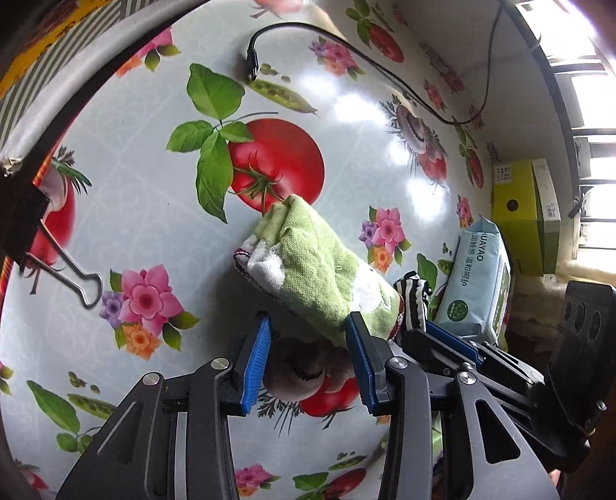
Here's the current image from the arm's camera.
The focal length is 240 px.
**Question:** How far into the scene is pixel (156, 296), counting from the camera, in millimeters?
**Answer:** 112 mm.

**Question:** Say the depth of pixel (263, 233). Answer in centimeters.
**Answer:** 11.3 cm.

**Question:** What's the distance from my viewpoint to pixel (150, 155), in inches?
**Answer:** 4.1 in.

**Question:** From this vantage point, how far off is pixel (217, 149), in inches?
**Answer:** 4.9 in.

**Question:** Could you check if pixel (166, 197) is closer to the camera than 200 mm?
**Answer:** Yes.

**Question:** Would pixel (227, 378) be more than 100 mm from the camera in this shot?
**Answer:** No.

